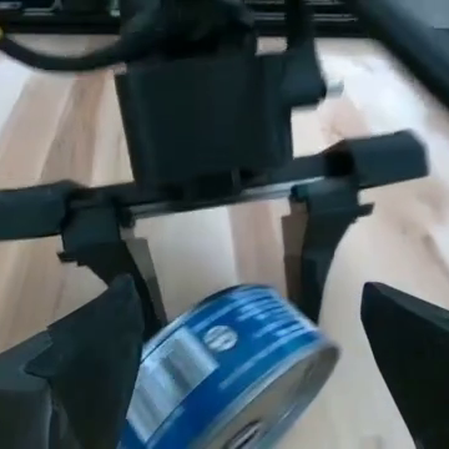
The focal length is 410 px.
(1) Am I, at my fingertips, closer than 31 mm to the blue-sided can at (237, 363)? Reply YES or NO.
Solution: YES
